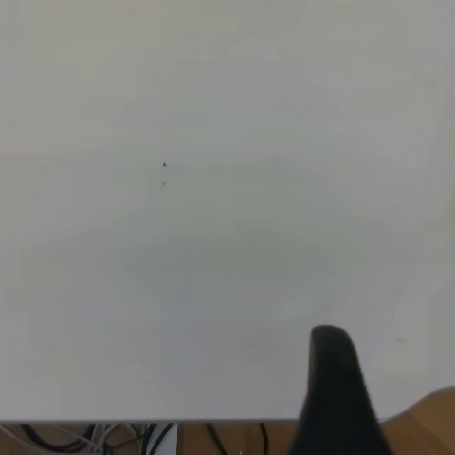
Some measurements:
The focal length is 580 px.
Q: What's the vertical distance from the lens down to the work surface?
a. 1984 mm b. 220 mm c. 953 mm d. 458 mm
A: d.
